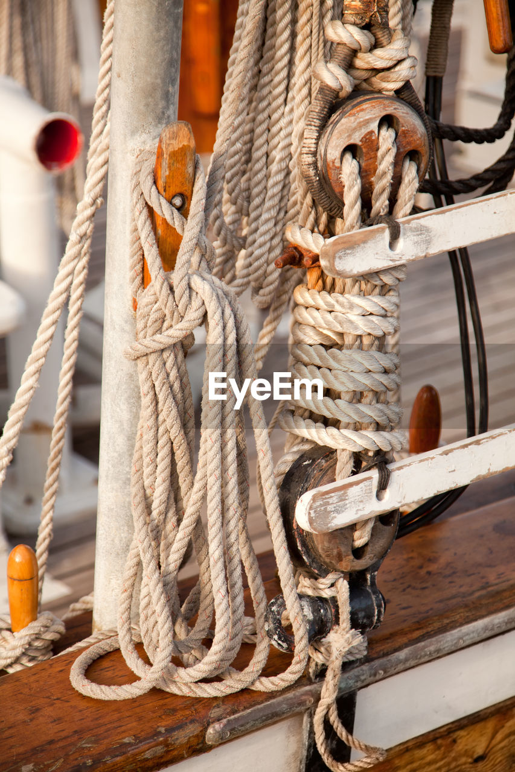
The estimated depth of the thick rope wrapped around pin at column 187, row 485 from the camera is 5 feet.
The camera sees the wooden pulley block at column 335, row 540 at a depth of 5 feet.
The camera is separated from the wooden belaying pin at column 172, row 190 by 5 feet.
